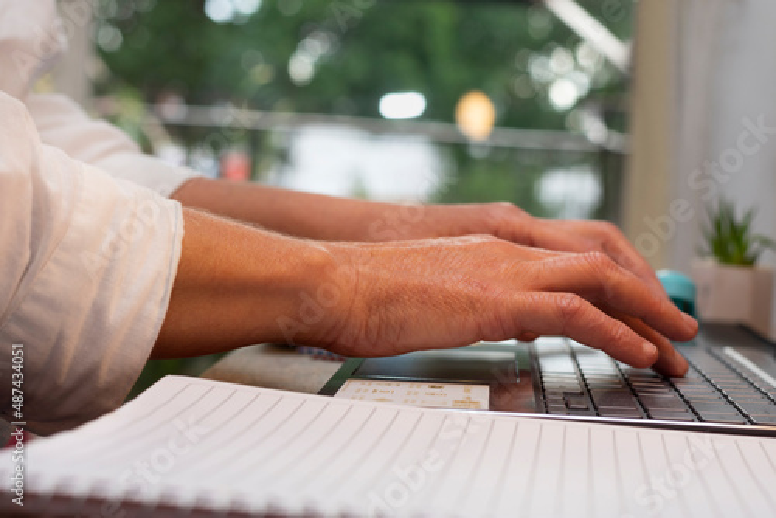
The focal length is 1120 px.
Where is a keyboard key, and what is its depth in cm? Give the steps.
Location: (724, 417)
Opposite edges: (699, 414), (747, 421)
Apparent size = √((747 - 699)² + (421 - 414)²) = 49 px
True size ≈ 2.0 cm
Depth = focal length × true size / apparent size = 1120 × 2.0 / 49 = 45.7 cm
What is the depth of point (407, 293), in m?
0.506
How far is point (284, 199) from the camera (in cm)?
67.6
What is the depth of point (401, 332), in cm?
50.5
